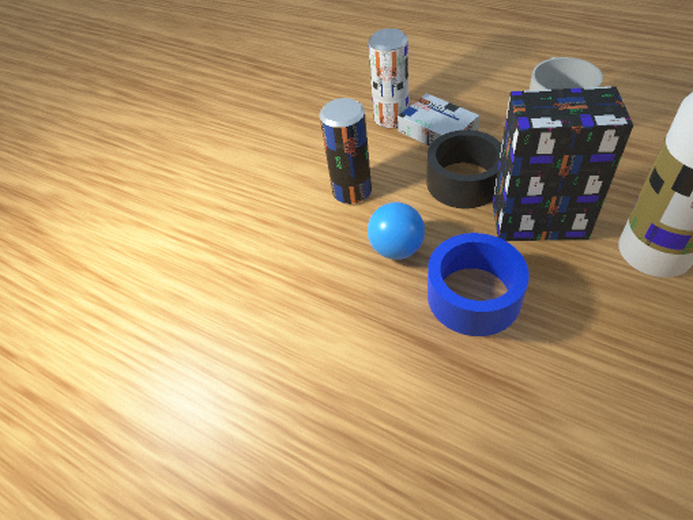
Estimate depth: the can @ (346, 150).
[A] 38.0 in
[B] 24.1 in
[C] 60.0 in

B

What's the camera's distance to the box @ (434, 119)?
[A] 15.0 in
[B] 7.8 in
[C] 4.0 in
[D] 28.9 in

D

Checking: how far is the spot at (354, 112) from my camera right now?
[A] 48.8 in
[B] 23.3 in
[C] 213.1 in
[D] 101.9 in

B

